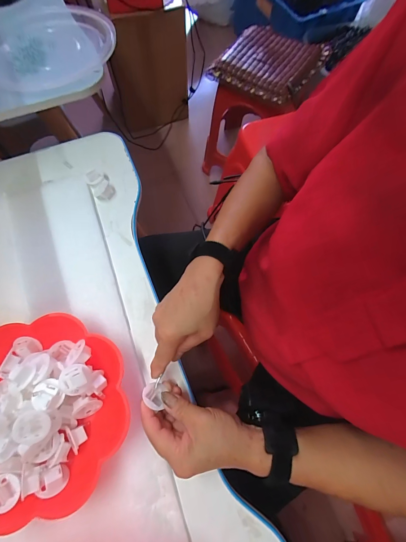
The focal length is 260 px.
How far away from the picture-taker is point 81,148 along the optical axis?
1.531ft

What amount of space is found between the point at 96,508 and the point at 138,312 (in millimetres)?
222

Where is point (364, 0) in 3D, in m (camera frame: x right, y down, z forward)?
(0.803, -1.350, 1.321)

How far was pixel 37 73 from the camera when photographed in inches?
17.15

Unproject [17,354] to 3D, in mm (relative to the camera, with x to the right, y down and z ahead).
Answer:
(-223, 101, 319)

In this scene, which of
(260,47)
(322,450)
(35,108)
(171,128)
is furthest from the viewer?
(171,128)

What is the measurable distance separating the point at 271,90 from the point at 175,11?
0.618 m

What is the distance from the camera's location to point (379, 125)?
18.5 cm

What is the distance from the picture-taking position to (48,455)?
287mm

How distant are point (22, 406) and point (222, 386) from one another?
716mm

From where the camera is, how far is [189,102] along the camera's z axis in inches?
51.22

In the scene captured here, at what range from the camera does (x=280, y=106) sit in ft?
2.863

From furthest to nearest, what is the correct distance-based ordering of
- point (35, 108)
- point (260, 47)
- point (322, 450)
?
point (260, 47)
point (35, 108)
point (322, 450)

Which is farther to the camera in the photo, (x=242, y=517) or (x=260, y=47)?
(x=260, y=47)

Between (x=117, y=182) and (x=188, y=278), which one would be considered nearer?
(x=188, y=278)

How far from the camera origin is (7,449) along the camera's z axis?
26.5 centimetres

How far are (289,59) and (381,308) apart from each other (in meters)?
1.014

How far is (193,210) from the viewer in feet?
4.702

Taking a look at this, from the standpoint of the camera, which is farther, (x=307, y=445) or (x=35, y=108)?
(x=35, y=108)

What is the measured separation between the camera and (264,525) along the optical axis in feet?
0.969

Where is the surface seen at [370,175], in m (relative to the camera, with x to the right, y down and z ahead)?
(0.120, -0.068, 0.190)

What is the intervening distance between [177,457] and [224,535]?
115mm

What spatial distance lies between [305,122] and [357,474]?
35.6 cm
